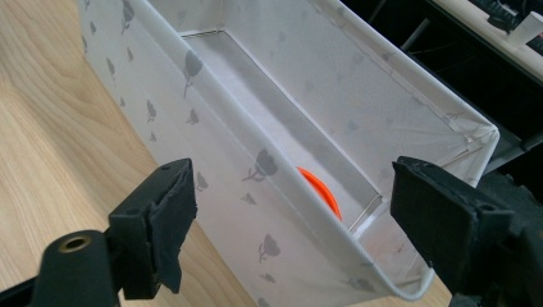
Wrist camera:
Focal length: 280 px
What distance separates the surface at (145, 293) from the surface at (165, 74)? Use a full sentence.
Measured in 3D, the distance from the surface at (145, 293) to the surface at (165, 74) is 21 cm.
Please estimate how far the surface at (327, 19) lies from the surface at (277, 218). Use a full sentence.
The direct distance between the surface at (327, 19) and the surface at (277, 218) works out to 33 cm.
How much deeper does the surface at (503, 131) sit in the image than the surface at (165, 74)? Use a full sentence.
Behind the surface at (165, 74), at a greater camera distance, sits the surface at (503, 131), by 116 cm.
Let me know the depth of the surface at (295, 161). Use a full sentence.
The range from the camera to the surface at (295, 161) is 44 cm.
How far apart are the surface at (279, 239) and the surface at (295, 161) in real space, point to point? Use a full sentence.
The real-world distance between the surface at (279, 239) and the surface at (295, 161) is approximately 23 cm.
